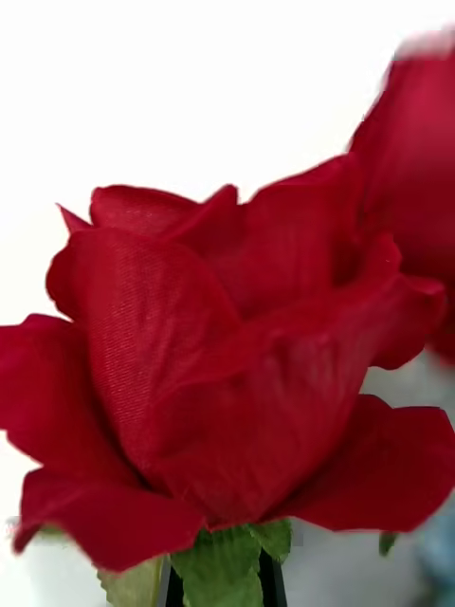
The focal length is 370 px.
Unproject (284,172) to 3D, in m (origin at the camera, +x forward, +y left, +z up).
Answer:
(0.153, -0.024, 0.054)

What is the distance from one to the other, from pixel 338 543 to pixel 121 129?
181 millimetres

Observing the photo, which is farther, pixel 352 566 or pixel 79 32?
pixel 79 32

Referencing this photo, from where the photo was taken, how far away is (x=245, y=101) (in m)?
0.159

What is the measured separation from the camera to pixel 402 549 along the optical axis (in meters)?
0.124

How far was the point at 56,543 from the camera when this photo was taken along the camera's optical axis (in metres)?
0.132

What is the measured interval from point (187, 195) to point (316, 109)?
2.63 inches

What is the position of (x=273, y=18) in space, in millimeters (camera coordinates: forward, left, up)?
(167, -22, 130)

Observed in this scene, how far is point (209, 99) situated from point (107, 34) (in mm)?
59

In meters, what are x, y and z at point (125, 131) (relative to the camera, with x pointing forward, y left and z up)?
(0.159, 0.043, 0.074)

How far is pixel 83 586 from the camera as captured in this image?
130mm

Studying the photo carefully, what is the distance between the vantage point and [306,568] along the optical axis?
0.410 feet

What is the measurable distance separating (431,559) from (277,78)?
19.4 cm

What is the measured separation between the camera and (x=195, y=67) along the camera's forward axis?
0.164 metres

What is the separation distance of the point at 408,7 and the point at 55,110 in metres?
0.164

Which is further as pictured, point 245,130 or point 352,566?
point 245,130

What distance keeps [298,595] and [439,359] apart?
9.5cm

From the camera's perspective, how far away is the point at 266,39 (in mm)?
165

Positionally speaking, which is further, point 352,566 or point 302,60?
point 302,60

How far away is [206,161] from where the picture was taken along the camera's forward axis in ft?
0.508

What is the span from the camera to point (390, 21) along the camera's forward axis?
16.4cm
